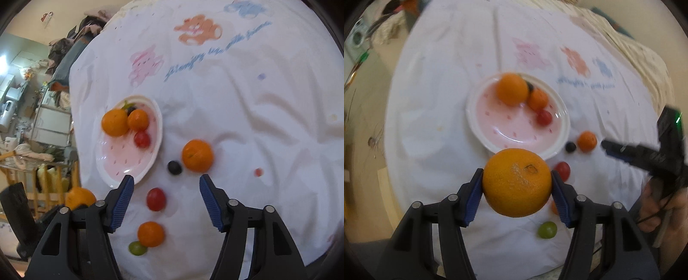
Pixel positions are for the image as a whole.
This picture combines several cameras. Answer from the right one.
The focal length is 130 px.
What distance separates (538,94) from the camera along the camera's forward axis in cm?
24.9

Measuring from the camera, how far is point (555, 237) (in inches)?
7.00

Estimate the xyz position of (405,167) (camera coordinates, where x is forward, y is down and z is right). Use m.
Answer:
(0.154, 0.047, -0.180)

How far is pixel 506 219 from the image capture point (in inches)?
7.02

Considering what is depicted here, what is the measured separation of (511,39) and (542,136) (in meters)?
0.315

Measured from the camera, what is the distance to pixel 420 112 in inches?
7.17

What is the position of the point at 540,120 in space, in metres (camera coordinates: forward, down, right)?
(0.249, -0.034, 0.046)

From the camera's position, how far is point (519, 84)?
0.734 ft

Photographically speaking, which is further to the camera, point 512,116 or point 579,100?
point 579,100

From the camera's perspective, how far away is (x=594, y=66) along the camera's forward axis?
38.3 centimetres

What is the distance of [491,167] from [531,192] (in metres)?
0.036

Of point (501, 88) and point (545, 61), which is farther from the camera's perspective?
point (545, 61)

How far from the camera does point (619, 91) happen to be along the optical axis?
1.197 ft

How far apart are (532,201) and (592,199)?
0.205 metres

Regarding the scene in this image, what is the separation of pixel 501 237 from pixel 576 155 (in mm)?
212

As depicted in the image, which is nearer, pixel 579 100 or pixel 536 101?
pixel 536 101

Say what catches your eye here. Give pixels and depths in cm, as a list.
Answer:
- pink-and-white plate [494,133]: 23.0 cm
- red cherry tomato [544,117]: 24.6 cm

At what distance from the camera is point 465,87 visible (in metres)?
0.234
